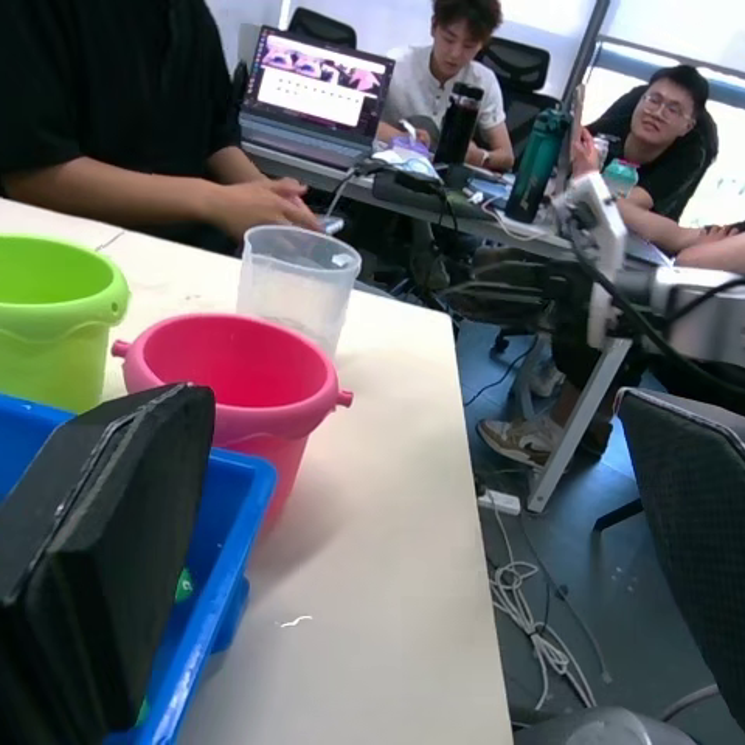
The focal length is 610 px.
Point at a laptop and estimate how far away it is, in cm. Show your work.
Position in the image: (315, 97)
Opposite edges: (249, 83), (380, 117)
Size in the image = sqrt((380 - 249)^2 + (117 - 83)^2) = 135 px
Real size: about 32.6 cm
Distance from the camera = focal length * real size / size in the image = 610 * 32.6 / 135 = 147.3 cm
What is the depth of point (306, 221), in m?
0.881
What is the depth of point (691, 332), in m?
0.387
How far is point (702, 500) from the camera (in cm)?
7.7
